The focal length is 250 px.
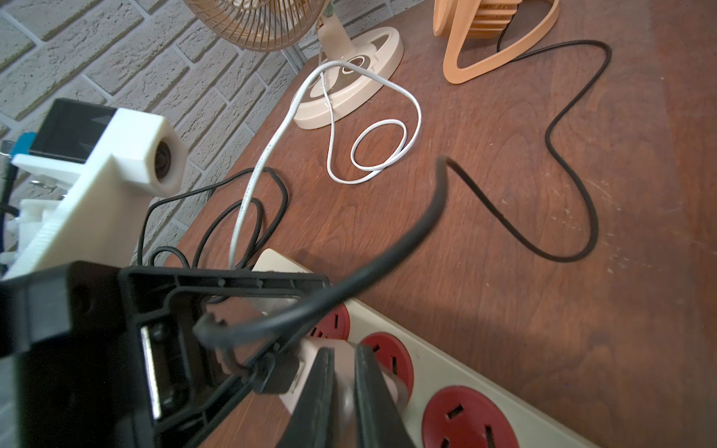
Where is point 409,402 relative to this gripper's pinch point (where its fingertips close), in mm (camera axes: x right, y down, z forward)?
(29, 29, 22)

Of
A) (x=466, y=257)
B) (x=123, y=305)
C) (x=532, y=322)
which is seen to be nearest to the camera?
(x=123, y=305)

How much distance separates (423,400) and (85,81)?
1.972 ft

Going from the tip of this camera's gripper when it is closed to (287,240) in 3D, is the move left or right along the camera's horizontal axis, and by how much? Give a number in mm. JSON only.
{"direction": "left", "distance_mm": 65}

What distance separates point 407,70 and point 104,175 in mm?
342

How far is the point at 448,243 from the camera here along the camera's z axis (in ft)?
0.58

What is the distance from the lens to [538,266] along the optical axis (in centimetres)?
14.3

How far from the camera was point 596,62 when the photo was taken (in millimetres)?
194

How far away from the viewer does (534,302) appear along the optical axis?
0.14 m

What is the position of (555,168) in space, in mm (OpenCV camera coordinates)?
(139, -32, 167)

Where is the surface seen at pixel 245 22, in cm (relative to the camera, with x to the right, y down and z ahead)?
(-13.1, -24.0, 32.6)

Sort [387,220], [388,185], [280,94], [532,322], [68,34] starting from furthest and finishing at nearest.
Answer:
[280,94] → [68,34] → [388,185] → [387,220] → [532,322]

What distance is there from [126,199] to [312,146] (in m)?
0.26

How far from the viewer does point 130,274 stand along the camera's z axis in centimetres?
10.5

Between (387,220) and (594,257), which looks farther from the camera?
(387,220)

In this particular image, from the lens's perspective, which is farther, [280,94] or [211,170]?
[280,94]

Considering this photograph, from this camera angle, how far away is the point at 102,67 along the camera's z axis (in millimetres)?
410

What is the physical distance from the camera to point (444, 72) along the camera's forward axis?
0.27 meters

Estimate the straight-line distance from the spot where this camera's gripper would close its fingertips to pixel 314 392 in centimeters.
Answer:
2.6

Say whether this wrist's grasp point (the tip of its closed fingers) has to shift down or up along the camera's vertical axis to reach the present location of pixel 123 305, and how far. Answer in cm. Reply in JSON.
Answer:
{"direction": "up", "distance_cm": 1.8}

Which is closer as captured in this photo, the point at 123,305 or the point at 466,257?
the point at 123,305

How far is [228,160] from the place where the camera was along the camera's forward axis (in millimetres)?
571

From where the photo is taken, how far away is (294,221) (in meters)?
0.29

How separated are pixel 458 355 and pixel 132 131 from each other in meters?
0.20

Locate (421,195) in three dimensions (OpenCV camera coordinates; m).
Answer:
(0.064, -0.019, 0.214)

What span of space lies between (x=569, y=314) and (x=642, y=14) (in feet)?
0.78

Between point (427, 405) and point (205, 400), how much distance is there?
0.10 meters
